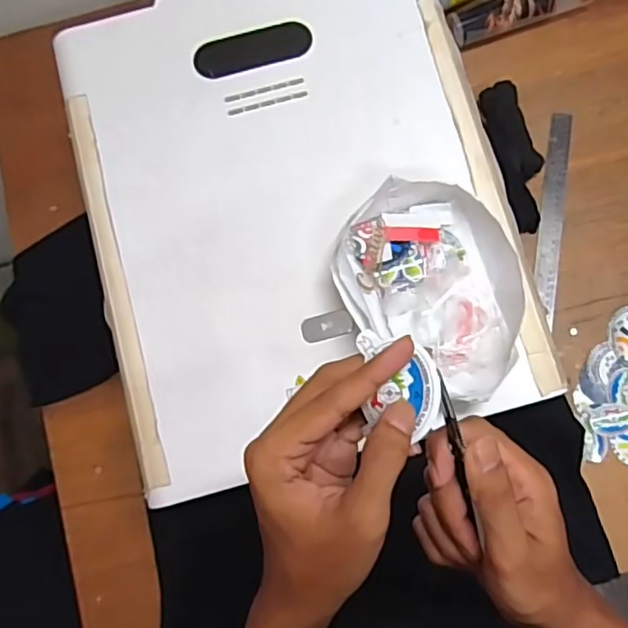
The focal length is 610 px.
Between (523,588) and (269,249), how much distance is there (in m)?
0.387

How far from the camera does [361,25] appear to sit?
638mm

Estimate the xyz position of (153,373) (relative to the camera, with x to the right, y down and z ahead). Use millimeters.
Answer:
(-147, 57, 580)

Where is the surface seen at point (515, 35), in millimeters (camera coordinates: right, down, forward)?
(276, -378, 826)

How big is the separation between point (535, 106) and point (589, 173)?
0.379 feet

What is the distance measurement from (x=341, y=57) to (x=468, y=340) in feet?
1.043

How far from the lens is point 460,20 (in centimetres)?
79.0

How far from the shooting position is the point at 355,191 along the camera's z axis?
59.7 cm

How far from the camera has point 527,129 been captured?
77.4cm

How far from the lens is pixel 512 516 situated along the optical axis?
30.0 cm

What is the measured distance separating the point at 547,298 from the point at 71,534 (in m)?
0.621

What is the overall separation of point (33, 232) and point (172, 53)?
309mm

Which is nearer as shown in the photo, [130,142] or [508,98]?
[130,142]

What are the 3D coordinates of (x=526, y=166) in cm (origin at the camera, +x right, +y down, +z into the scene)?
(26.7, -18.4, 74.7)

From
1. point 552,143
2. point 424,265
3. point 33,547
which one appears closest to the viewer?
point 424,265

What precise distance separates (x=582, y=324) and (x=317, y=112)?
1.303ft

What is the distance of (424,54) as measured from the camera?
62.2cm

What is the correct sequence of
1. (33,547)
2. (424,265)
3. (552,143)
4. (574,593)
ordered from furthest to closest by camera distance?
(33,547) > (552,143) > (424,265) > (574,593)

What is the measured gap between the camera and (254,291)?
1.925 ft

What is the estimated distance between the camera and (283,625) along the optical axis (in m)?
0.300

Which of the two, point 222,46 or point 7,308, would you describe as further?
point 7,308

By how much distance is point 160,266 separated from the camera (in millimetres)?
597
